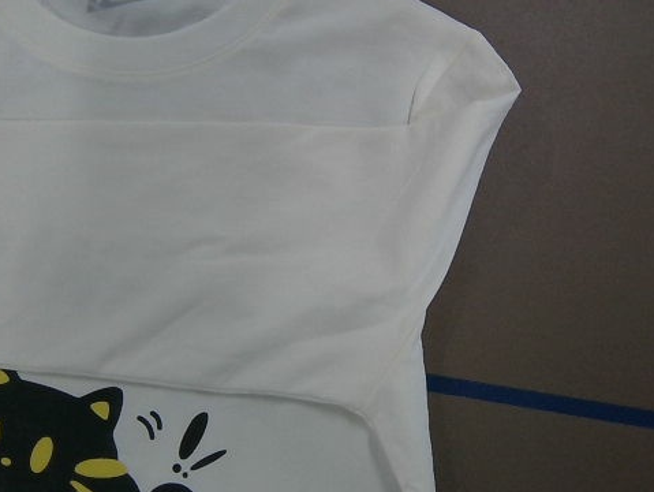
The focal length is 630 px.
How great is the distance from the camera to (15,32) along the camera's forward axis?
1.236 feet

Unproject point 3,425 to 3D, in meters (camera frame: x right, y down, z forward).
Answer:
(-0.178, 0.099, 0.354)

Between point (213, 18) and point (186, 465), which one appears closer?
point (186, 465)

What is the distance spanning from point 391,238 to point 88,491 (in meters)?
0.217

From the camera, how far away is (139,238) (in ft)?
1.182

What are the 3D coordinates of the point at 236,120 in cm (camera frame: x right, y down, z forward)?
(-5.2, -7.2, 36.8)

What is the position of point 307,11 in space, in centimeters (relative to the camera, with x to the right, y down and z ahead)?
(-1.1, -13.7, 37.3)

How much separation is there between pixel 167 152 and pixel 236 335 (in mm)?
112

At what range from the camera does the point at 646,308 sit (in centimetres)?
35.1

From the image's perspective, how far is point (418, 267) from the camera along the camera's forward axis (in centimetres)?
35.6

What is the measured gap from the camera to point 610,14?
0.367 meters

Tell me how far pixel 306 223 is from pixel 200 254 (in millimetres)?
62

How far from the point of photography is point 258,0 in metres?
0.374

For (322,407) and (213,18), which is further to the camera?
(213,18)

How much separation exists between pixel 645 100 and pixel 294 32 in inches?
8.22

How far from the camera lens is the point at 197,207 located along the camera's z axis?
364 millimetres

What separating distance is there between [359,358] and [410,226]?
80mm

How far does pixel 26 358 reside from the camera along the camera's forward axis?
35.5 cm

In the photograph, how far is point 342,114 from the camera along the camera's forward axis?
0.367 m

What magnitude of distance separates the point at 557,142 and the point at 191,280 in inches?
8.81
